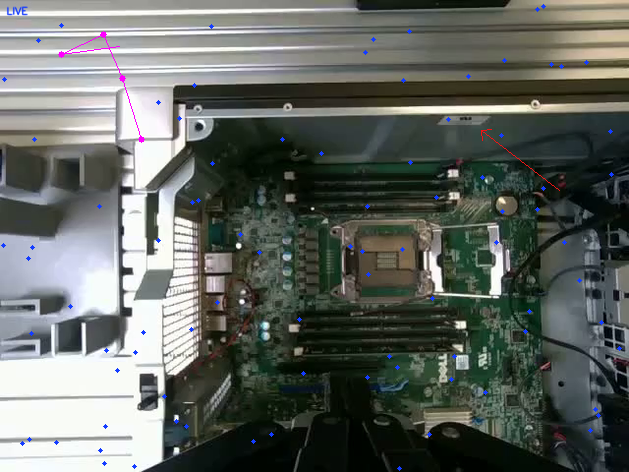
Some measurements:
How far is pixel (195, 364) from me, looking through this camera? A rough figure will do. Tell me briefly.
Depth: 29 cm.

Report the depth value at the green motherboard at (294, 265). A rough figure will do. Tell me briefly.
36 cm, roughly.

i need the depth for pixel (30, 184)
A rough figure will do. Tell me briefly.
Around 37 cm.

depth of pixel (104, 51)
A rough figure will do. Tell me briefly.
39 cm or so.

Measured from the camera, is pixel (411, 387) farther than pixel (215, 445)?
yes

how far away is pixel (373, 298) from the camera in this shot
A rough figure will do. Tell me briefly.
Estimated at 36 cm.

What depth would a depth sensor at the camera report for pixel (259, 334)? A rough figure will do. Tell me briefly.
36 cm.

